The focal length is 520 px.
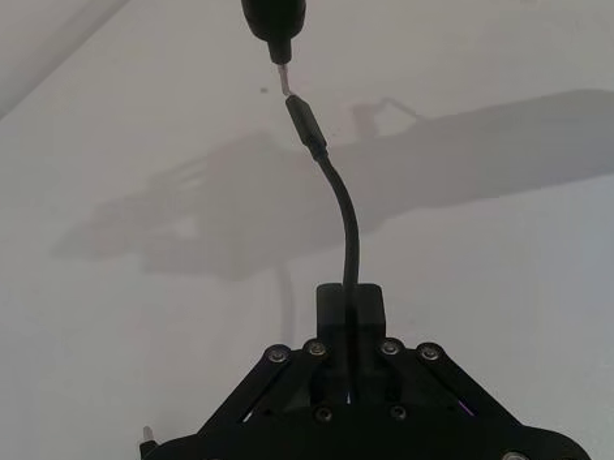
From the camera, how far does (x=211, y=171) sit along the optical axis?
324 millimetres

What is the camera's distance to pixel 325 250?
0.271 meters

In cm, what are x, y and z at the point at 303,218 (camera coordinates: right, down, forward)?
(-0.2, -0.6, 28.7)

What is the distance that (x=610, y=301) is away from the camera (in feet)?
0.725

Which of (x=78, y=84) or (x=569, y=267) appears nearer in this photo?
(x=569, y=267)

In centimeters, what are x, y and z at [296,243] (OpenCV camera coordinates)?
(-0.5, 0.7, 27.9)

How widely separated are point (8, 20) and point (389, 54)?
285 mm

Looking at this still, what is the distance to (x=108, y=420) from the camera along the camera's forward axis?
24.1cm

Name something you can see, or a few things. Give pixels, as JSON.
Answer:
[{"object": "small plug", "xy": [304, 121]}, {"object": "data cable", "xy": [346, 215]}]

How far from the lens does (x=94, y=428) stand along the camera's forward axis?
240 mm

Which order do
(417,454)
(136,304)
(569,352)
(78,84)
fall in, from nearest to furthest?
(417,454) < (569,352) < (136,304) < (78,84)

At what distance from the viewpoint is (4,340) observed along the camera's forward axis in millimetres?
279

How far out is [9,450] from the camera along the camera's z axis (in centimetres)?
24.3

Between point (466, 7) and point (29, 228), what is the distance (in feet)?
1.093

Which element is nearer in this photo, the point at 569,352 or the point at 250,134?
the point at 569,352

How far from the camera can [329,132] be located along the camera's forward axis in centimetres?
32.3

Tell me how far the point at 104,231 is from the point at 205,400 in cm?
13.3

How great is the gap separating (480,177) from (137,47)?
0.984ft
